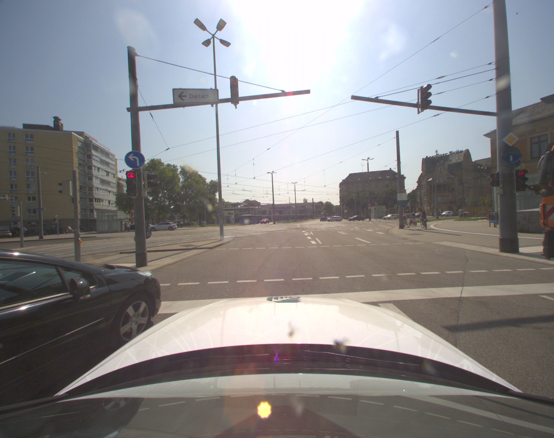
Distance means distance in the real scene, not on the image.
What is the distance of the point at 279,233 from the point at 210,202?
57636mm

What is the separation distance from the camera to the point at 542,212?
4.33 meters

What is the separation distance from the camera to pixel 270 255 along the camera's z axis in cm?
877

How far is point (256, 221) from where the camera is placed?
67.5 metres

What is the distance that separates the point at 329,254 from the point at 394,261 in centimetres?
247

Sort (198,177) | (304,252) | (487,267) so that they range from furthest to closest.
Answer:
1. (198,177)
2. (304,252)
3. (487,267)

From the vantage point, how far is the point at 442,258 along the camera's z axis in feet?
24.4

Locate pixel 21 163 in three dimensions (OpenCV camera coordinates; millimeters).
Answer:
(-56106, -11561, 44902)

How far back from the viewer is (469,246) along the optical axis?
992cm

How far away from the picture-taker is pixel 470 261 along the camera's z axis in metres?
6.90

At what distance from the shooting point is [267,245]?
11905 mm

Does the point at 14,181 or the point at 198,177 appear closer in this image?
the point at 14,181

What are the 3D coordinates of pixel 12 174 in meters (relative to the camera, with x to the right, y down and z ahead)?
(-58.15, -9.17, 44.85)

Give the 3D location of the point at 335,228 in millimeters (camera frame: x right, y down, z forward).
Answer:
(6595, 1293, 25125)

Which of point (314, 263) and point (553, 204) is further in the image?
point (314, 263)

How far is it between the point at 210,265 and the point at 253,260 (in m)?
1.49

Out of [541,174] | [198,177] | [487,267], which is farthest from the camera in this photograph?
[198,177]

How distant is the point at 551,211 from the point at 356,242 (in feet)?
28.6

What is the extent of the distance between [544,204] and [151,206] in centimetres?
6811

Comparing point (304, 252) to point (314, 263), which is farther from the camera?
point (304, 252)

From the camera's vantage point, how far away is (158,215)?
6124 cm

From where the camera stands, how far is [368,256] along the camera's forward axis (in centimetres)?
807

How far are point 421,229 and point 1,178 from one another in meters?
76.9
